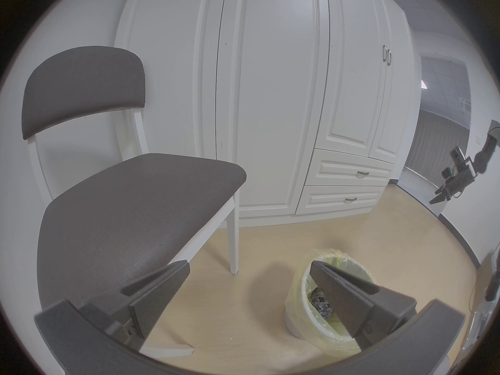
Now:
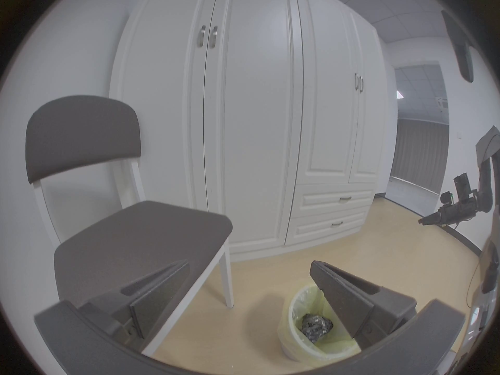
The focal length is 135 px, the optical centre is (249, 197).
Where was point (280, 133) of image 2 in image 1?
[302, 88]
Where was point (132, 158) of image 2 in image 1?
[135, 108]
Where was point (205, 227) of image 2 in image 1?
[213, 174]
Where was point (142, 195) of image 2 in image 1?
[145, 149]
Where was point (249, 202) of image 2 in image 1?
[262, 162]
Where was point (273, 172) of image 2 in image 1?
[291, 130]
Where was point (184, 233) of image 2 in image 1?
[188, 178]
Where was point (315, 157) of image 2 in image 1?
[337, 121]
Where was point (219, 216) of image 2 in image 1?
[230, 164]
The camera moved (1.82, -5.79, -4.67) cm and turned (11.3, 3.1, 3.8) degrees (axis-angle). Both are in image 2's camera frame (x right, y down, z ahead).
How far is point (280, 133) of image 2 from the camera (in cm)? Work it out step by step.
Match in image 1: (302, 88)
Lens distortion: too large to triangulate
Depth: about 51.2 cm
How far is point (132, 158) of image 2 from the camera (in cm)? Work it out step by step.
Match in image 1: (135, 108)
Lens distortion: too large to triangulate
Depth: about 37.2 cm
